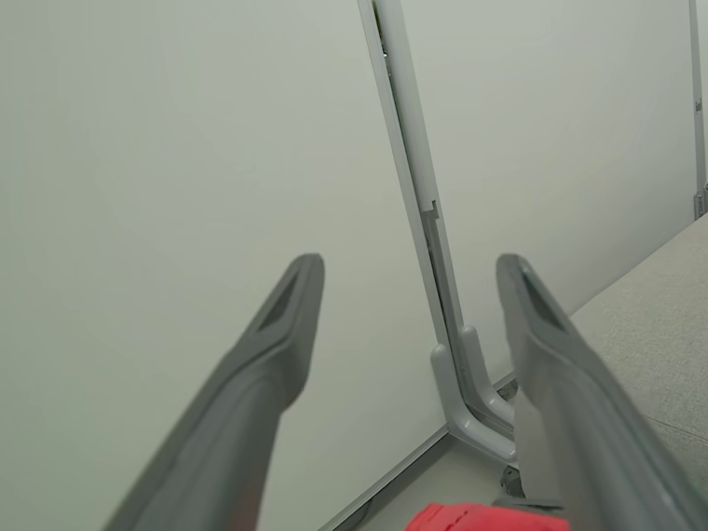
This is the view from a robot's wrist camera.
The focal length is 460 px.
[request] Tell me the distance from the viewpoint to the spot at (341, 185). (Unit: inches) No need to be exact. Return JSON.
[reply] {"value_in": 28}
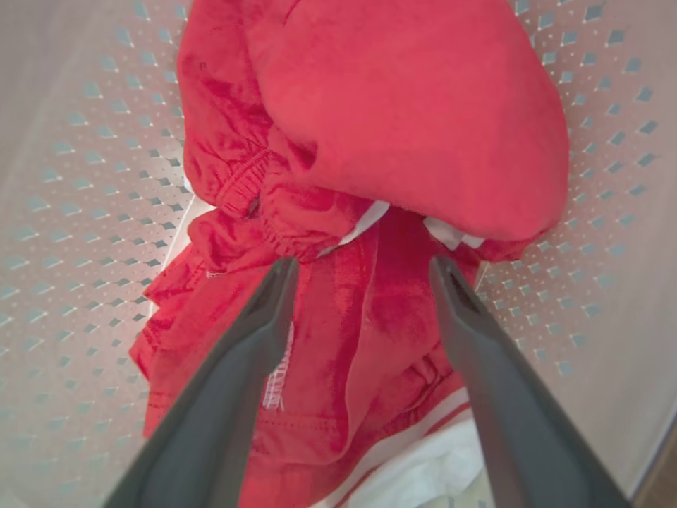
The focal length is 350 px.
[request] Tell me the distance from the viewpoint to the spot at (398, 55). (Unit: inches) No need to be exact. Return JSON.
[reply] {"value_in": 5}
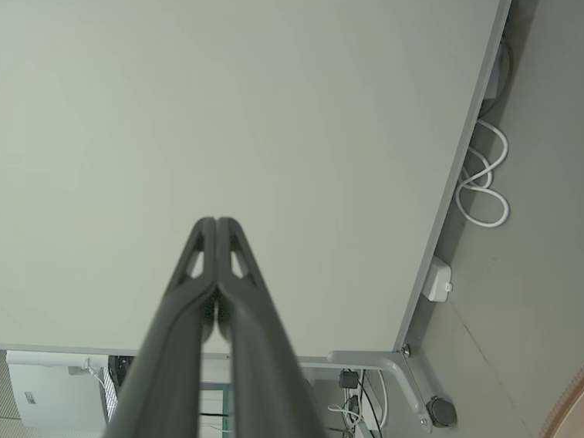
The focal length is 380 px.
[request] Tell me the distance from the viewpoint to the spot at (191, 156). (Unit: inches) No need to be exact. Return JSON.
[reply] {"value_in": 28}
